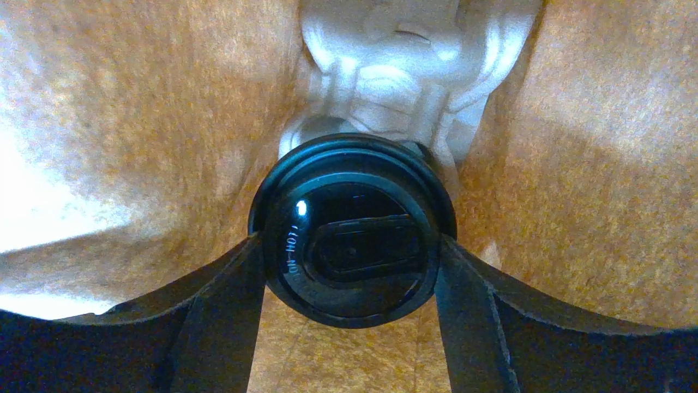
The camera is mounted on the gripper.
farther from viewpoint point x=408, y=214 vs point x=519, y=327: point x=408, y=214
farther from viewpoint point x=208, y=287 vs point x=298, y=105: point x=298, y=105
farther from viewpoint point x=473, y=269 vs point x=319, y=238: point x=319, y=238
point x=329, y=226 depth (from camera) (centimeters): 13.3
real distance point x=329, y=226 to point x=473, y=269 (centimeters): 5.4
